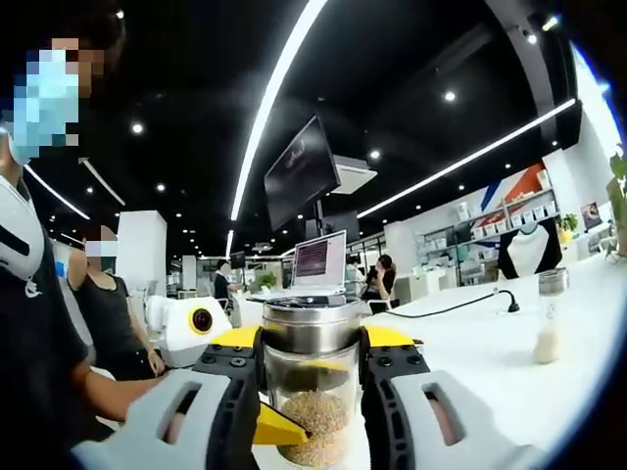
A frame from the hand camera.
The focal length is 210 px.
Checking the point at (374, 305) against the point at (462, 238), the one with less depth is the point at (374, 305).
A straight line from the point at (481, 153) to the point at (462, 238) would be 1.58 metres long.
A straight line from the point at (192, 189) to the point at (373, 277) would be 3.87 metres long.
From the lens, the point at (365, 192) is about 4.76 metres away.
The distance from the camera to the point at (192, 189) is 3.81 metres.
From where the picture was taken, the point at (481, 153) is about 2.44 metres away.
The Euclidean distance from the point at (374, 305) to the point at (219, 386) measures 2.49 metres.
